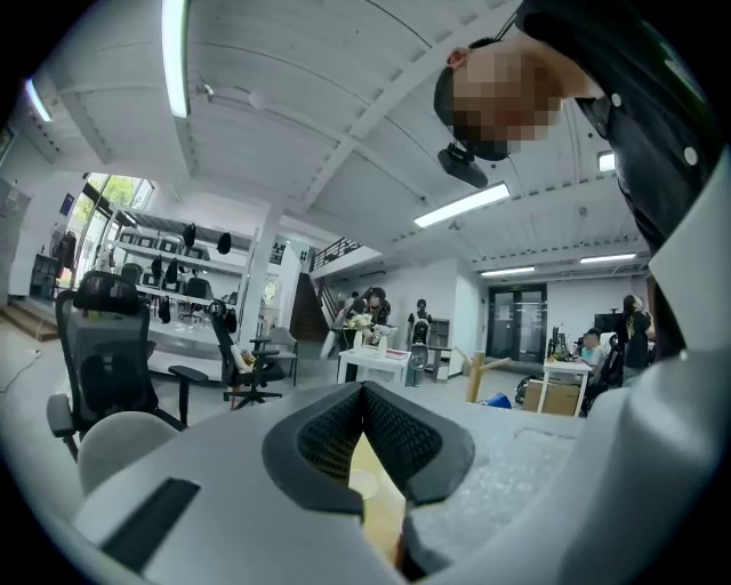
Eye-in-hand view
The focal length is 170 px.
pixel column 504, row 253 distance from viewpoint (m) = 3.25
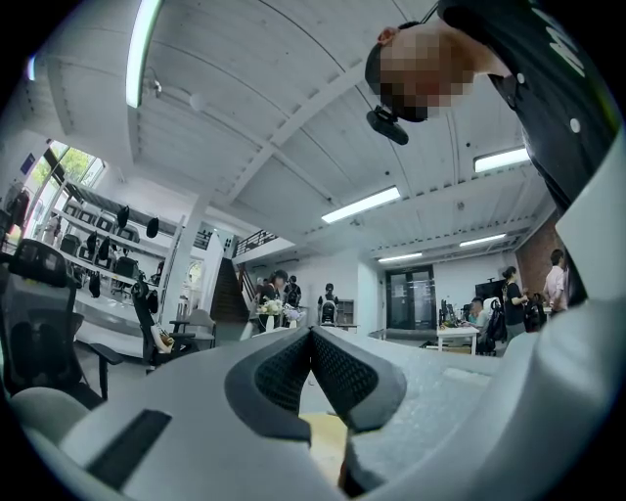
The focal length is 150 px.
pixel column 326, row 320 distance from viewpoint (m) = 2.85
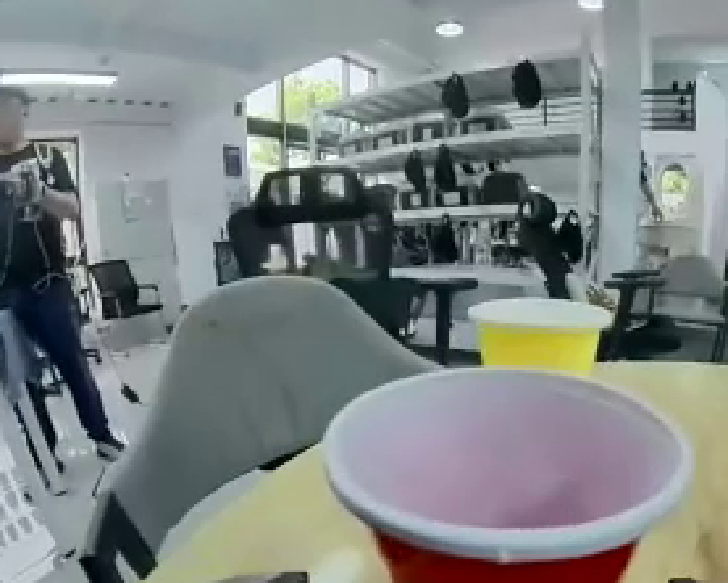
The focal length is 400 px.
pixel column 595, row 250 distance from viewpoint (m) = 2.27
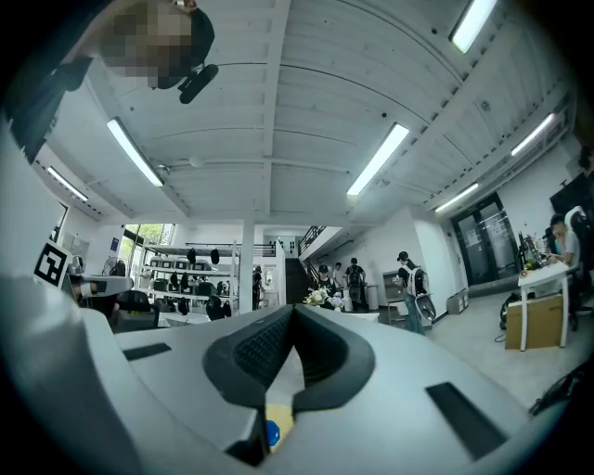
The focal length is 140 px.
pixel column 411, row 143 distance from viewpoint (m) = 1.50
